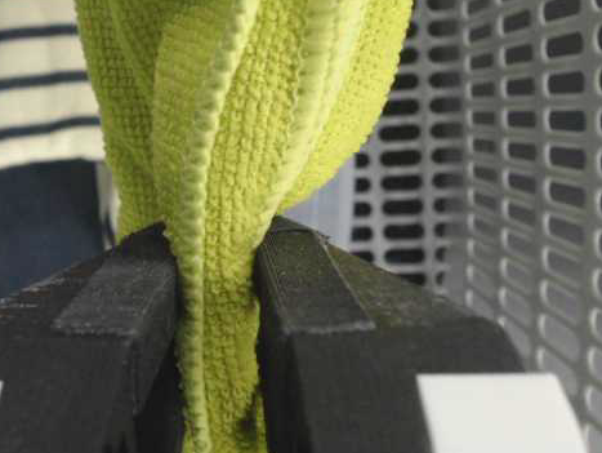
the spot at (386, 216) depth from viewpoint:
17.8 inches.
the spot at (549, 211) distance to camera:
13.6 inches.
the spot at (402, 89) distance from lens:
17.8 inches.
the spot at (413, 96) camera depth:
17.6 inches.
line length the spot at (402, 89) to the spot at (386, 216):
2.7 inches.
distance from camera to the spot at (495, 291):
16.0 inches.
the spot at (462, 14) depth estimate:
16.0 inches.
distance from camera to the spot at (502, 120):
15.0 inches.
